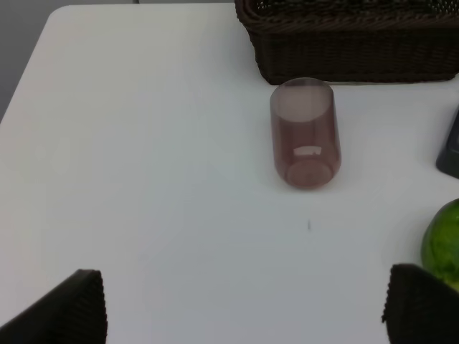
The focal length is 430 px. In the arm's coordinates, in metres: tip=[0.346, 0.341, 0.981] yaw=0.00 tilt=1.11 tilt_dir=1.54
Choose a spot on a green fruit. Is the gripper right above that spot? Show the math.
Green fruit: pixel (444, 244)
Going straight down, the gripper lands: below the picture
Error right in the picture ≈ 0.166 m
Error up in the picture ≈ 0.116 m
Picture right, in the arm's axes = (cos(yaw), sin(yaw)) = (cos(0.00), sin(0.00)) = (1.000, 0.000)
Picture up, in the arm's axes = (-sin(yaw), cos(yaw)) = (0.000, 1.000)
Move = error right × picture right + error up × picture up = 0.166 × (1.000, 0.000) + 0.116 × (0.000, 1.000) = (0.166, 0.116) m
Goal = tip + move = (0.346, 0.341) + (0.166, 0.116) = (0.512, 0.457) m
Length of the move = √(0.166² + 0.116²) = 0.203 m
Lined up (within 0.02 m)? 0.203 ≥ 0.02, so no
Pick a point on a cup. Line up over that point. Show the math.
Cup: pixel (303, 133)
Going straight down, the gripper lands: below the picture
Error right in the picture ≈ 0.071 m
Error up in the picture ≈ 0.227 m
Picture right, in the arm's axes = (cos(yaw), sin(yaw)) = (cos(0.00), sin(0.00)) = (1.000, 0.000)
Picture up, in the arm's axes = (-sin(yaw), cos(yaw)) = (0.000, 1.000)
Move = error right × picture right + error up × picture up = 0.071 × (1.000, 0.000) + 0.227 × (0.000, 1.000) = (0.071, 0.227) m
Goal = tip + move = (0.346, 0.341) + (0.071, 0.227) = (0.417, 0.568) m
Length of the move = √(0.071² + 0.227²) = 0.238 m
Lined up before moving (within 0.02 m)? 0.238 ≥ 0.02, so no
